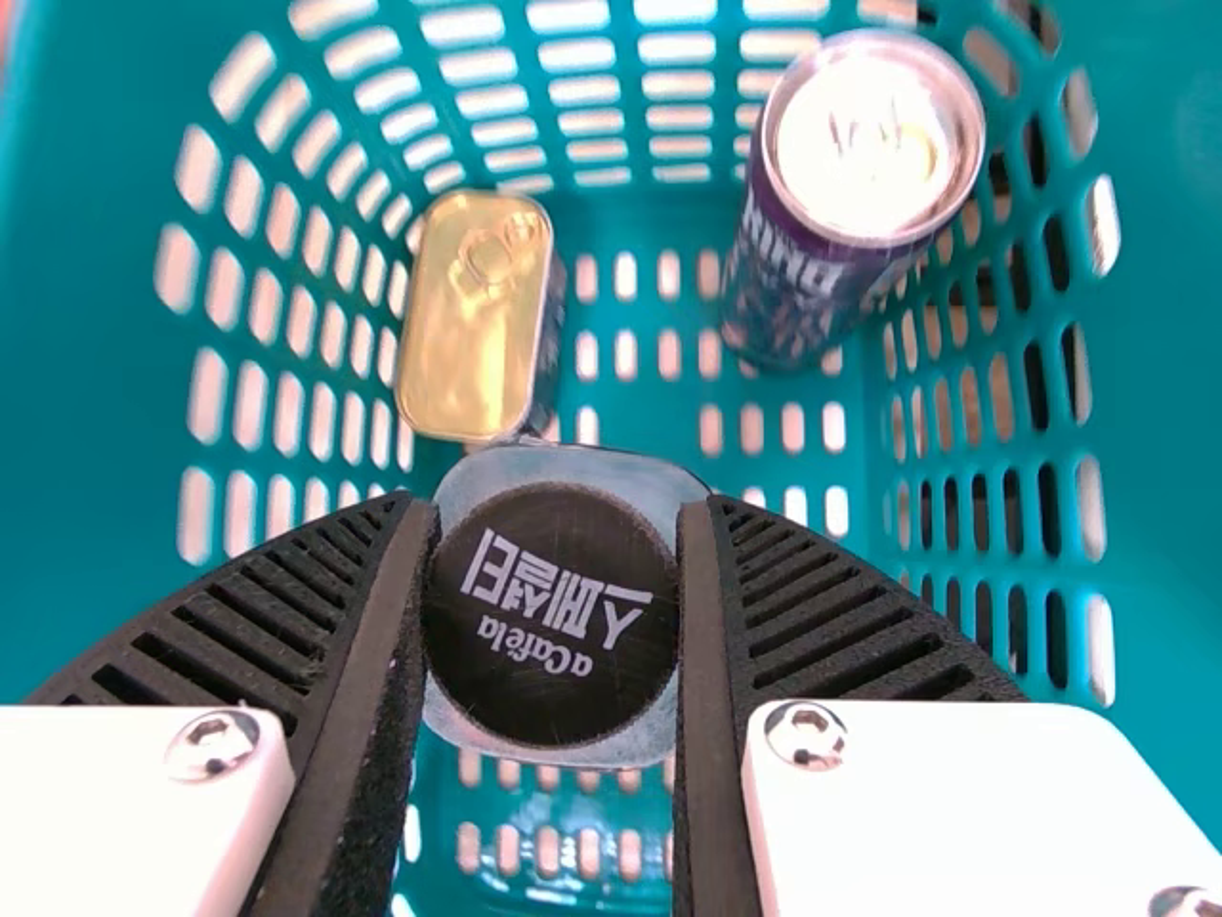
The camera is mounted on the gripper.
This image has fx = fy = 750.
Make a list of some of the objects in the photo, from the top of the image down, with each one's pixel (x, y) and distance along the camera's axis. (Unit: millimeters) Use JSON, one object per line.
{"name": "purple soda can", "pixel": [871, 140], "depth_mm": 184}
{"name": "teal plastic basket", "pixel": [210, 211], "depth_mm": 208}
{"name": "gold sardine tin", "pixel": [478, 346], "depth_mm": 297}

